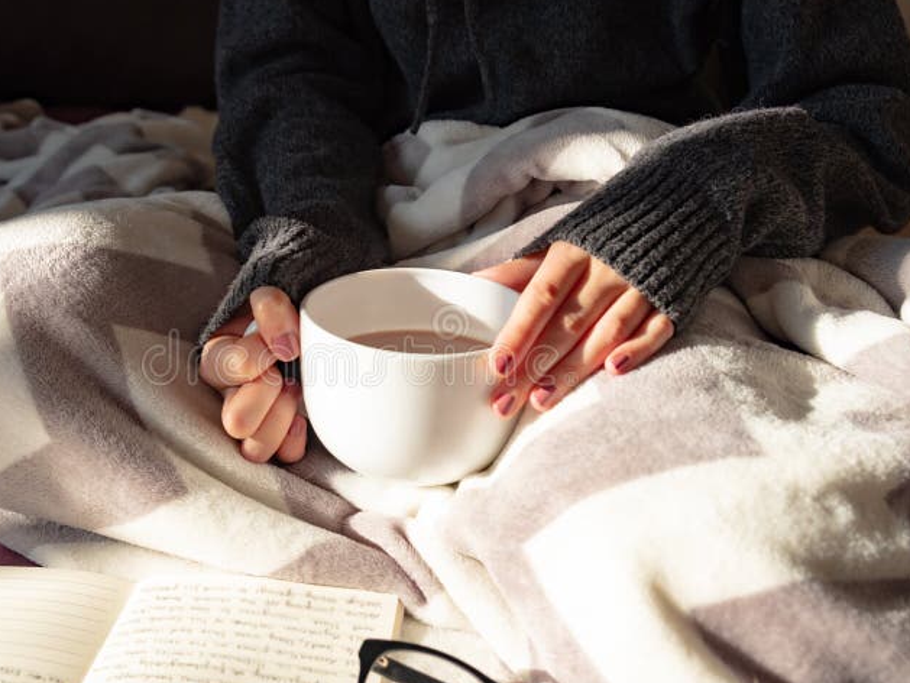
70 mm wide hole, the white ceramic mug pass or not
No
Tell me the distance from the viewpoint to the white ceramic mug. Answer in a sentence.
That's 605 mm.
